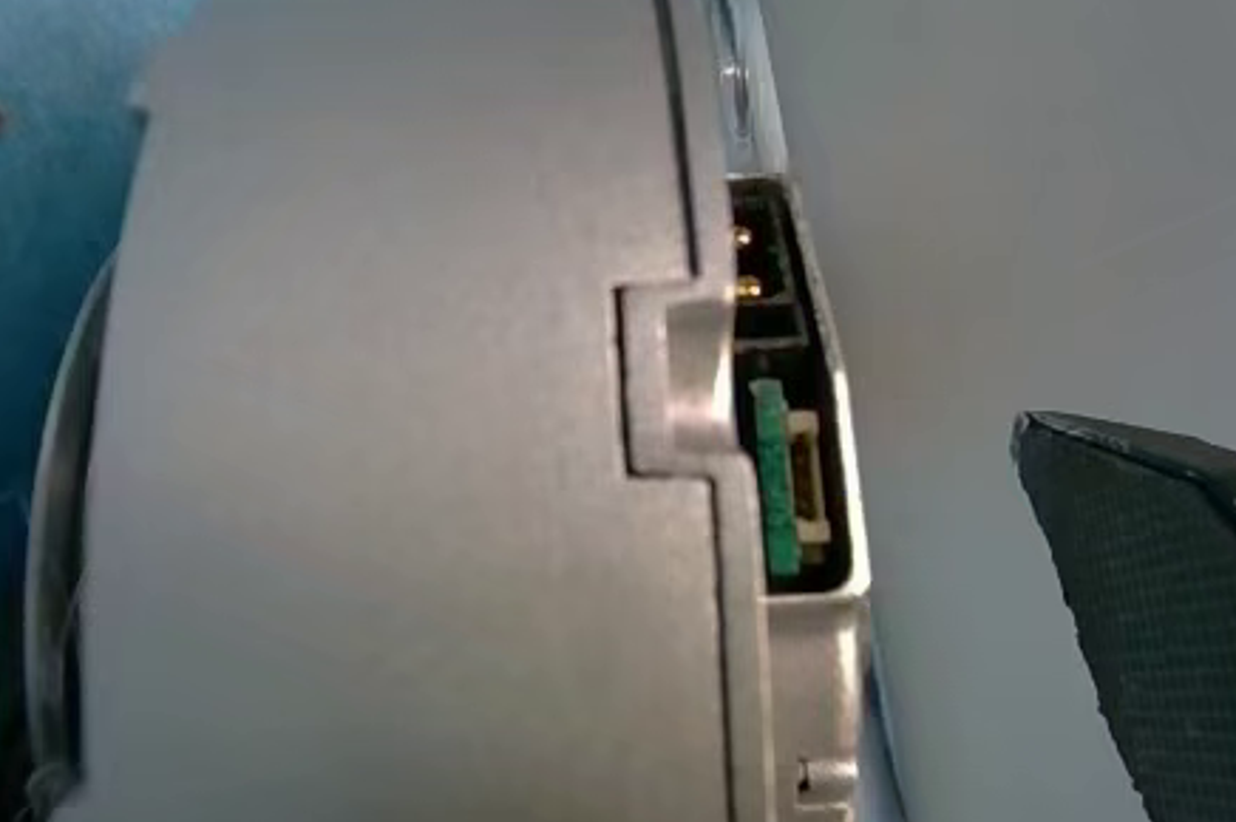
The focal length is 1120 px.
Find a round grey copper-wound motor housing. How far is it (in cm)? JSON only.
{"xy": [452, 704], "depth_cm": 5.6}
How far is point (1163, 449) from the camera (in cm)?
8.6
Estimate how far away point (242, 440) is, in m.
0.058
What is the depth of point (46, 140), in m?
0.093
